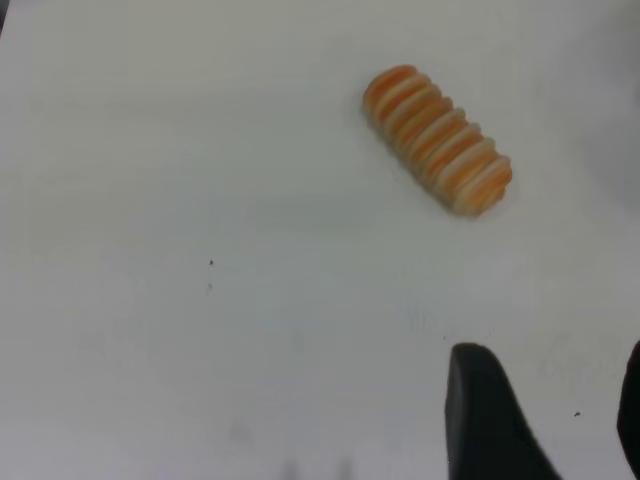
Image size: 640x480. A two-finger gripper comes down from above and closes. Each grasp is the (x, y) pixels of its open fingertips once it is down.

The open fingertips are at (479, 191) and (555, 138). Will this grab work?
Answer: No

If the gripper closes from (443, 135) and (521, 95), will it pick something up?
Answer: No

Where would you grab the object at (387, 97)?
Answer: [[393, 167], [470, 119]]

